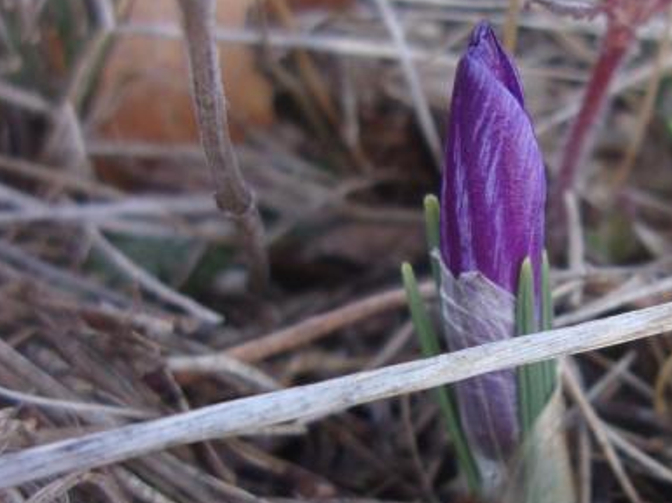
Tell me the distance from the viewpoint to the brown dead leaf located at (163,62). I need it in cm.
The brown dead leaf located at (163,62) sits about 25.7 cm away.
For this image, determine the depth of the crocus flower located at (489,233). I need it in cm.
Around 18.7 cm.
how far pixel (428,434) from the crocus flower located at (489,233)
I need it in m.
I get 0.046 m.
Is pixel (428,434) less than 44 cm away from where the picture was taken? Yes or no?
Yes.
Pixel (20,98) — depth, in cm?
That's 24.6 cm.
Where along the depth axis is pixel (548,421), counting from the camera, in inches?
8.0 in, roughly.
